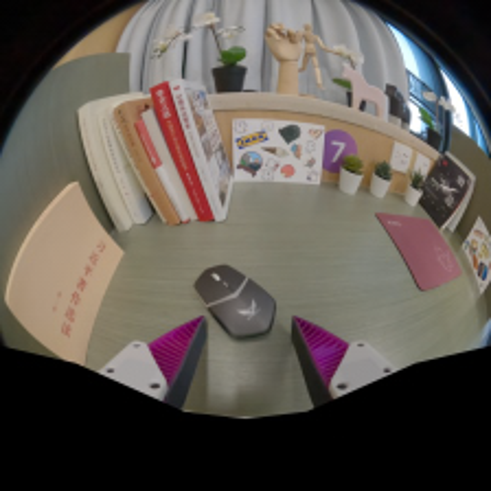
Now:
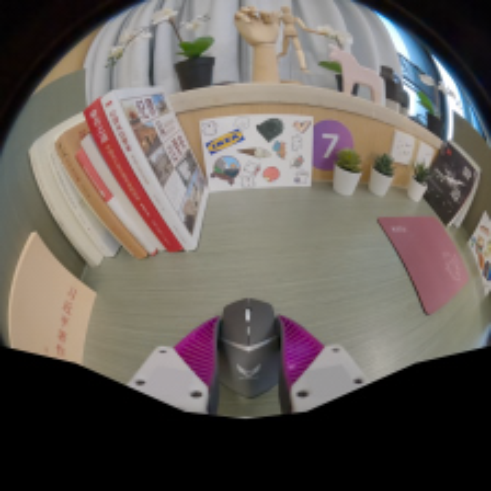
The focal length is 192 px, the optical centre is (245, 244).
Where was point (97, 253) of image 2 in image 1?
[128, 218]
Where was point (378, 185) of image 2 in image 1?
[377, 188]
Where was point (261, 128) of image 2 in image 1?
[283, 131]
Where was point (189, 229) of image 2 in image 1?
[221, 202]
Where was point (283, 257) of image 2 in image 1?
[297, 231]
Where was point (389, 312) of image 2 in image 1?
[385, 281]
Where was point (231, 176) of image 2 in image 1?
[254, 169]
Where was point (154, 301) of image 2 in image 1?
[185, 257]
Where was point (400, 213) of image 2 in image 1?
[396, 212]
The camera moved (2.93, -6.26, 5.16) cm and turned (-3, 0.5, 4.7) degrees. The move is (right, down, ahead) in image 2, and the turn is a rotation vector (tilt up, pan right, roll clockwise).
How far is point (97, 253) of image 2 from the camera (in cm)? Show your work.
Match in image 1: (128, 218)
Lens distortion: too large to triangulate
Depth by eye ≈ 26.4 cm
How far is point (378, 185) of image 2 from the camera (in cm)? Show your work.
Match in image 1: (377, 188)
Lens distortion: too large to triangulate
Depth by eye ≈ 34.2 cm
